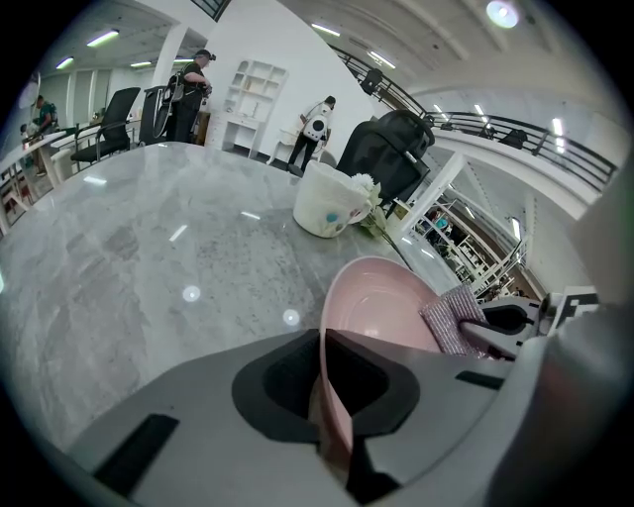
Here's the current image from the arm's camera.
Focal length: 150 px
(1) Would you say the plate located at <382, 307> lies more than 7 cm from where the camera is? (yes/no)
Solution: Yes
(2) Which of the two, pixel <293, 273> or pixel <249, 277>, is further from the camera?
Solution: pixel <293, 273>
(3) Which object lies further away from the lens, pixel <445, 198> or pixel <290, 331>?
Solution: pixel <445, 198>
